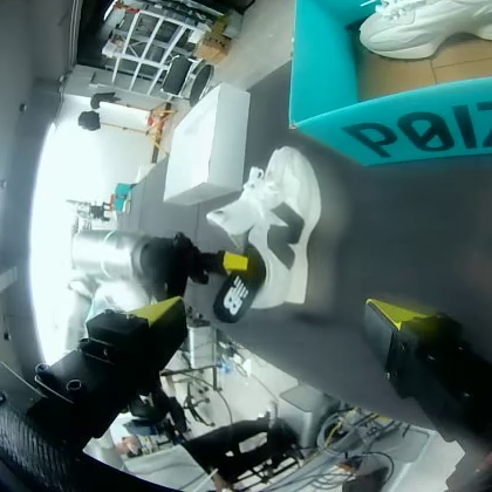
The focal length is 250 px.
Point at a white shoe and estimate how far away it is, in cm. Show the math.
Pixel: (277, 211)
Opposite edges: (251, 175), (306, 285)
Size in pixels = √((306 - 251)² + (285 - 175)²) = 123 px
Actual size ≈ 21.2 cm
Distance = focal length × actual size / size in pixels = 250 × 21.2 / 123 = 43.1 cm
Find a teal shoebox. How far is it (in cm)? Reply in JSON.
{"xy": [456, 122], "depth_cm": 17.5}
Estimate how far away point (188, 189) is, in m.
0.640
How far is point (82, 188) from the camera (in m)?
3.447
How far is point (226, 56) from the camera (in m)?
2.814
